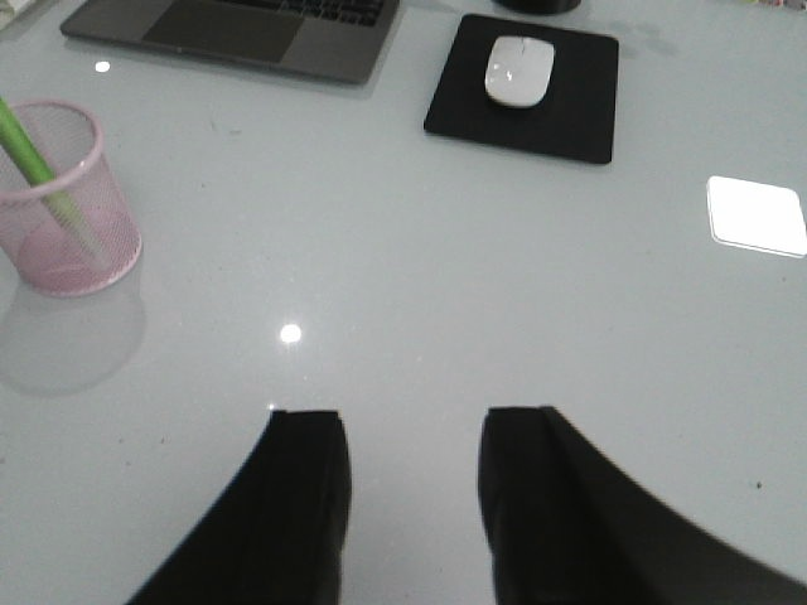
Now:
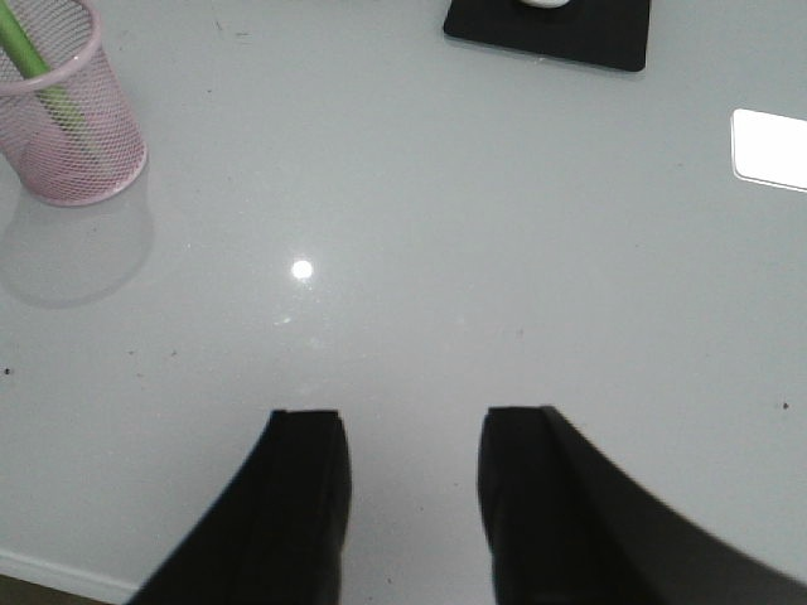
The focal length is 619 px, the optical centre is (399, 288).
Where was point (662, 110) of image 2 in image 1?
[629, 200]
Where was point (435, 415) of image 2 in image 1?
[416, 502]
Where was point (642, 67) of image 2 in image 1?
[610, 160]
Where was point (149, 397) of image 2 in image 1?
[135, 487]
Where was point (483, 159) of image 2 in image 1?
[462, 248]
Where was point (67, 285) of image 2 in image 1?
[59, 375]
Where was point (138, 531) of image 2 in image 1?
out of view
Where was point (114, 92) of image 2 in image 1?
[113, 192]
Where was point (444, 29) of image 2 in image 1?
[424, 127]
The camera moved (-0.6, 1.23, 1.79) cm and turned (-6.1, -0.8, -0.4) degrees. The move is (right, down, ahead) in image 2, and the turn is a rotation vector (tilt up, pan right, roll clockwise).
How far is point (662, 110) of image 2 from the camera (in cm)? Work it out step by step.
In image 1: (629, 200)
Lens distortion: small
With the camera's turn undone = (629, 200) rotated by (6.1, 0.8, 0.4) degrees = (645, 132)
Disparity in y = 132 - 110 = 22 px
Pixels from centre = 132 - 288 = -156 px
Depth = (focal length · move down - pixels from centre · move ahead) / disparity = (619 · 1.23 - (-156) · 1.79) / 22 = (761.37 - (-279.24)) / 22 = 1040.61 / 22 = 47.3 cm
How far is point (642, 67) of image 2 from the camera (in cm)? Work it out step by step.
In image 1: (610, 160)
Lens distortion: small
With the camera's turn undone = (610, 160) rotated by (6.1, 0.8, 0.4) degrees = (627, 90)
Disparity in y = 90 - 67 = 23 px
Pixels from centre = 90 - 288 = -198 px
Depth = (focal length · move down - pixels from centre · move ahead) / disparity = (619 · 1.23 - (-198) · 1.79) / 23 = (761.37 - (-354.42)) / 23 = 1115.79 / 23 = 48.5 cm
